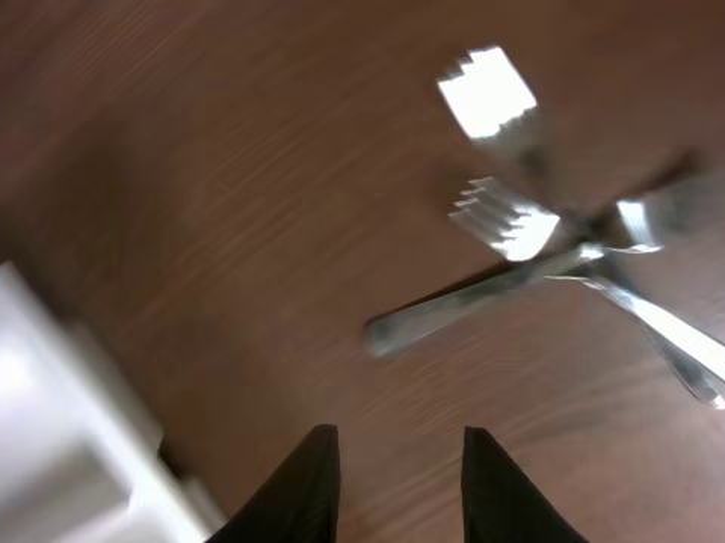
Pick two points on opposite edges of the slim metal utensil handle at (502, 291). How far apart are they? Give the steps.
Physical span: about 12.3 cm
Edge pixels: (366, 342), (601, 255)
Apparent span = sqrt((601 - 366)^2 + (342 - 255)^2) = 251 px
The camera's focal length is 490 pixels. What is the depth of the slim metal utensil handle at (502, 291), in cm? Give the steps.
Distance = focal length * physical span / apparent span = 490 * 12.3 / 251 = 24.0 cm
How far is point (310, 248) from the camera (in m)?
0.245
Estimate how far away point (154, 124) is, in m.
0.242
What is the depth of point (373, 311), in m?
0.248
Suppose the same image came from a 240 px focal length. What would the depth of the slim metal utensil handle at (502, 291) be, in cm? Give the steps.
Distance = focal length * physical span / apparent span = 240 * 12.3 / 251 = 11.8 cm
